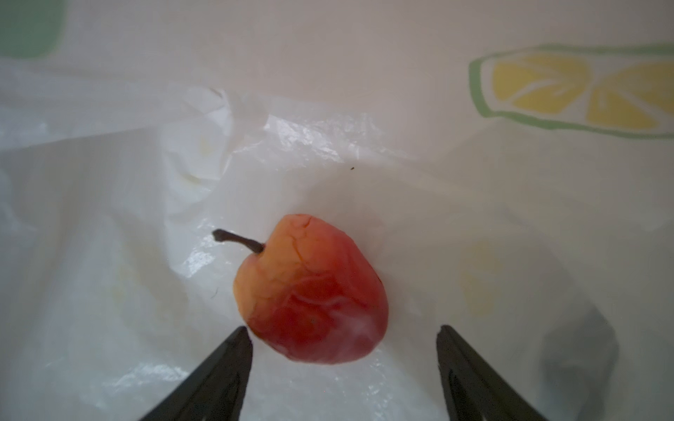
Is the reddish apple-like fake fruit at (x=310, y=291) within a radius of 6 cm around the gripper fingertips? yes
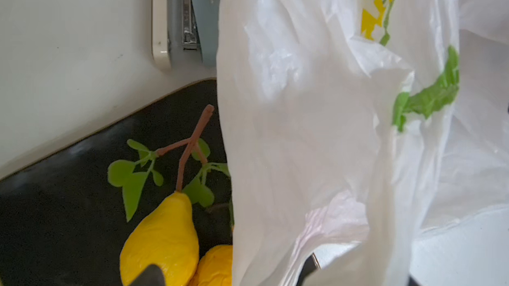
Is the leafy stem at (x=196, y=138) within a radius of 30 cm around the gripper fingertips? yes
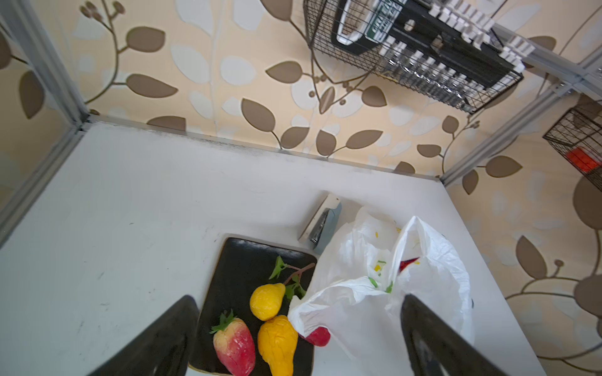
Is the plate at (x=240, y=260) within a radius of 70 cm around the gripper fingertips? yes
